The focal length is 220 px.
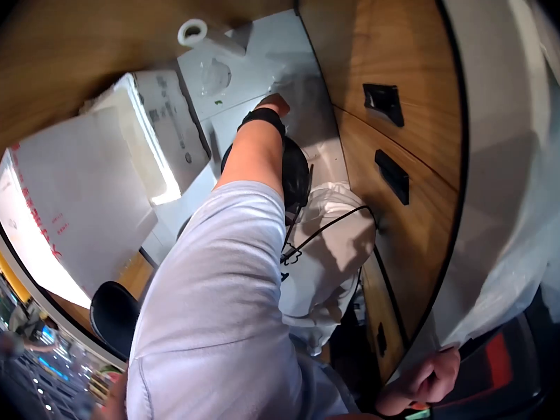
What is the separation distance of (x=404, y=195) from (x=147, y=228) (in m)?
0.695

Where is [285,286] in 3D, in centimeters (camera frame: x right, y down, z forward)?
(0.9, 12.7, 34.1)

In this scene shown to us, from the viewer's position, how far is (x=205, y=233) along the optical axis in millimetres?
169

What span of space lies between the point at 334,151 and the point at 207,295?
83.8cm

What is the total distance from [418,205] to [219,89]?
2.491 feet

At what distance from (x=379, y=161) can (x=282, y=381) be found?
342mm

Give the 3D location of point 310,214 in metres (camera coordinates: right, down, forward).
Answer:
(0.076, 0.010, 0.533)

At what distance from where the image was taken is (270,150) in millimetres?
278

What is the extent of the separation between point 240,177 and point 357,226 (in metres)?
0.259

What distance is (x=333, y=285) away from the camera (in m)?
0.381

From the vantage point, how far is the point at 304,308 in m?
0.377

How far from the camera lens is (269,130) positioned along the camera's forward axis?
1.003 feet

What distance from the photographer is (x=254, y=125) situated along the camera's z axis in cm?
30.0

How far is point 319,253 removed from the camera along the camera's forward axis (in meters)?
0.363

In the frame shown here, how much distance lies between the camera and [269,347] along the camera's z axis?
112mm

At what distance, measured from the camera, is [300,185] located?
35.79 inches

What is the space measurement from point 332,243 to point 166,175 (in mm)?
532

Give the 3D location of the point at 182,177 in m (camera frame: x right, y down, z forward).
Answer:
(-0.326, -0.109, 0.666)

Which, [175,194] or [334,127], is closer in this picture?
[175,194]
